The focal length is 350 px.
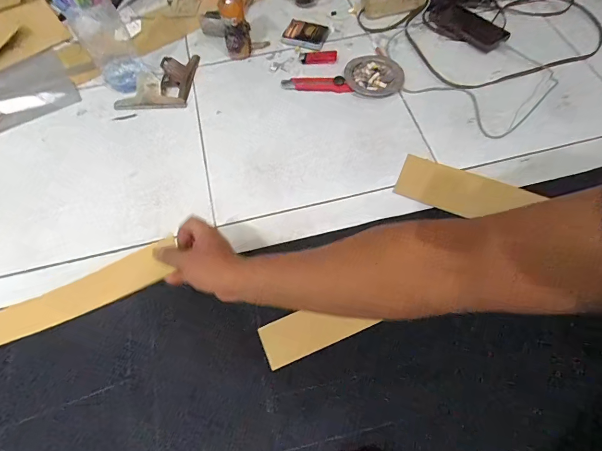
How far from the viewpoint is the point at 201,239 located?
440 mm

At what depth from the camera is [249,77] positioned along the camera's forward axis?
2.379 ft

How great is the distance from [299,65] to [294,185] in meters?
0.285

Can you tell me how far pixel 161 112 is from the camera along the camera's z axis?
69.2 centimetres

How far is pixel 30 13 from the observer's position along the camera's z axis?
82.1 centimetres

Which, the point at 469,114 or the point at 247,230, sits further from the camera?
the point at 469,114

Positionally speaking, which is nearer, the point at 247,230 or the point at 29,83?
the point at 247,230

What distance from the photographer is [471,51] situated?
0.742 m

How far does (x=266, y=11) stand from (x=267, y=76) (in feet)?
0.768

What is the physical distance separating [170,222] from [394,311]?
0.403 m

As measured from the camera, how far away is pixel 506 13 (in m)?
0.757

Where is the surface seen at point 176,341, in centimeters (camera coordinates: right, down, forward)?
(-17.0, 15.9, 48.1)

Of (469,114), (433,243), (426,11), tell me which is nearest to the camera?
(433,243)

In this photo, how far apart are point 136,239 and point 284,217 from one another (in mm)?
246

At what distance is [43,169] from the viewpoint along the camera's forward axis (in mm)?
630

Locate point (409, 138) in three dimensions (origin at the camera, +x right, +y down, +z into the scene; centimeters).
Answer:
(20.3, -16.2, 65.7)

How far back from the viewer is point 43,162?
0.636m

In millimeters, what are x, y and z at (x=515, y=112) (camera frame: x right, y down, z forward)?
(391, -207, 643)

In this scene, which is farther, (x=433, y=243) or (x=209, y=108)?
(x=209, y=108)

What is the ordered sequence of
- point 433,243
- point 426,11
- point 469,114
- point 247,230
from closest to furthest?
point 433,243 → point 247,230 → point 469,114 → point 426,11

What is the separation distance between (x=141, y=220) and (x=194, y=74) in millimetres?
345

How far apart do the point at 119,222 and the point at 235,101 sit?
32.1 cm

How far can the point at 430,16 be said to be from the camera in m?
0.759
